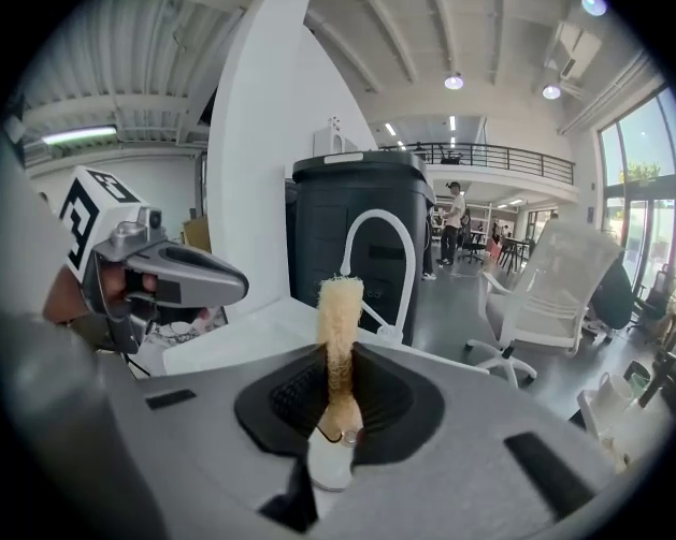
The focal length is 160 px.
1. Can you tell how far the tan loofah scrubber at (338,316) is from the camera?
Close to 97 mm.
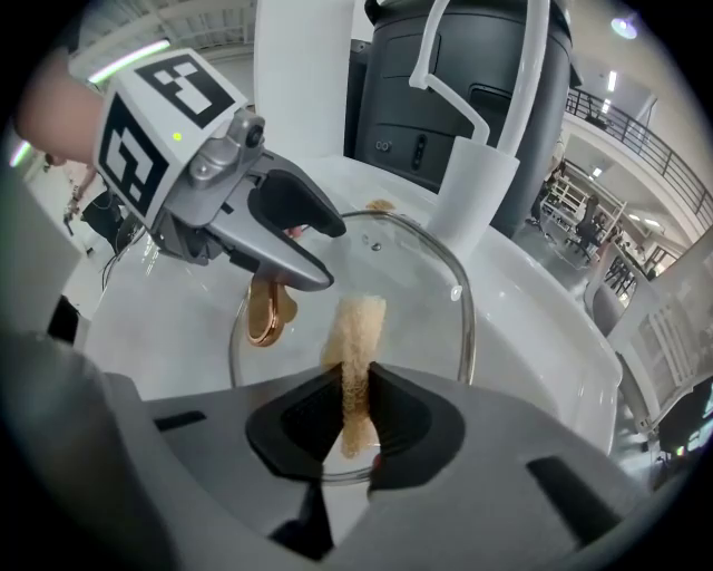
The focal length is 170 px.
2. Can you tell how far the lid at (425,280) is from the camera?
Close to 164 mm.
